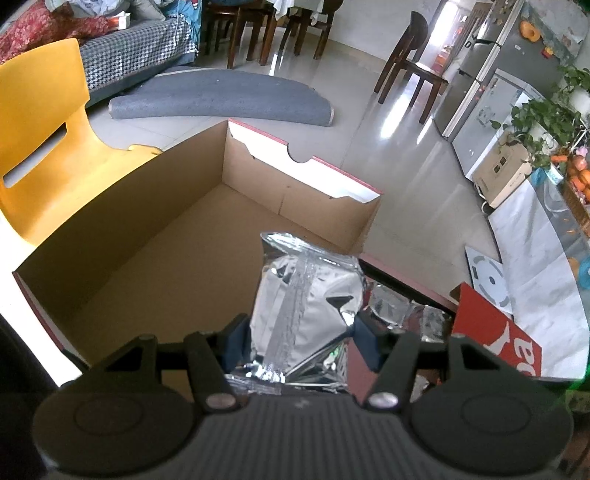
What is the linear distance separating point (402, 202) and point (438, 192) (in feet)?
1.037

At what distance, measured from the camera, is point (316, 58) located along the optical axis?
2.204 m

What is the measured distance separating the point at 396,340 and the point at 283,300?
0.210 ft

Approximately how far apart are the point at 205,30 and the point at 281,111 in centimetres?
146.8

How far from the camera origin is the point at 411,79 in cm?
275.4

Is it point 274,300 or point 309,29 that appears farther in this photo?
point 309,29

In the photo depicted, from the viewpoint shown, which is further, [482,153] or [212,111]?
[482,153]

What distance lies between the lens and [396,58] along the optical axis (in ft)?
5.384

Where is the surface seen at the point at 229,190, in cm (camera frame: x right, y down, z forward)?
(-11.5, -10.1, 41.7)

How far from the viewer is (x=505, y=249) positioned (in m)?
0.992

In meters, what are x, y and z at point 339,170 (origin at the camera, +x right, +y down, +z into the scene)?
(0.044, -0.101, 0.319)

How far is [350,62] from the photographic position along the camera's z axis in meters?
2.423

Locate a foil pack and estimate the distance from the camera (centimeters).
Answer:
[306, 314], 13.8 centimeters

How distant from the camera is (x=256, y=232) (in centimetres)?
38.2

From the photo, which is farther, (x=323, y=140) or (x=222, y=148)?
(x=323, y=140)

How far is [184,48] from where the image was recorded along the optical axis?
1116mm

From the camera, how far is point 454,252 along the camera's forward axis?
0.944 m

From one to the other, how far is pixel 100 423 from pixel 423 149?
5.759 ft
